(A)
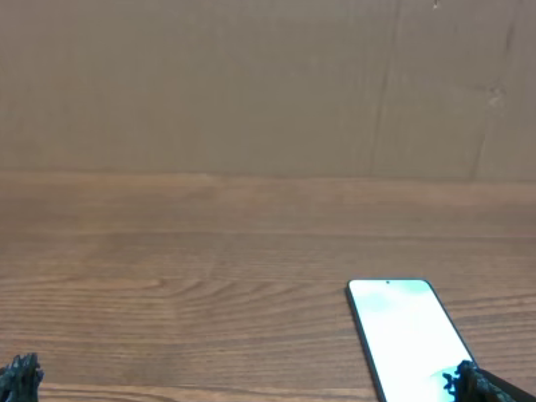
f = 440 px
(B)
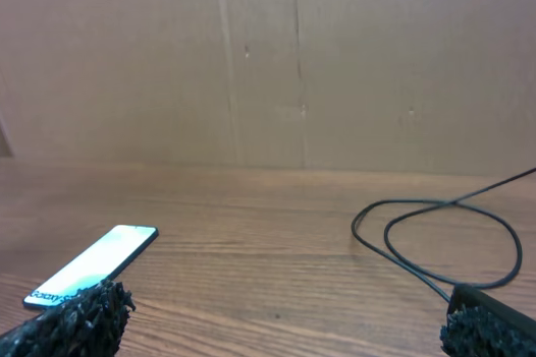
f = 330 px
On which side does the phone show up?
Left
